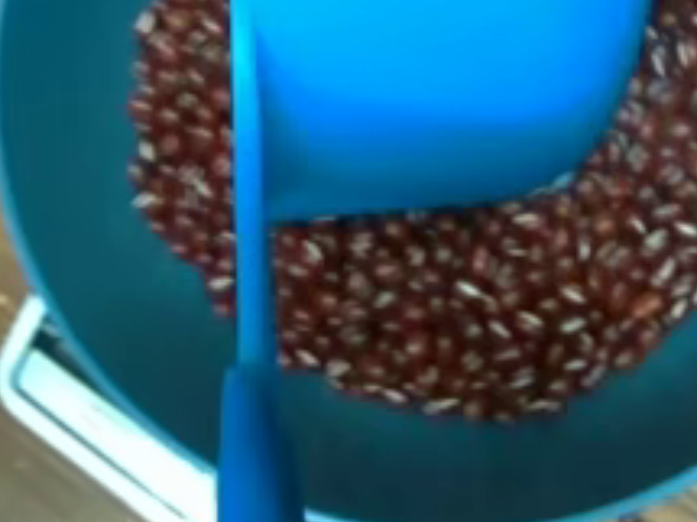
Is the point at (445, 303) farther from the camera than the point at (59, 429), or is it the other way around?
the point at (59, 429)
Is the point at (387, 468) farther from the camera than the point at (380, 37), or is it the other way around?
the point at (387, 468)
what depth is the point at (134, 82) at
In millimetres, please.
234 mm
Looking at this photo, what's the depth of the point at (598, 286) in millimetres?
222 mm
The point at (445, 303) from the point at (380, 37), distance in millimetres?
131 mm
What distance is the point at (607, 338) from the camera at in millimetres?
221 mm
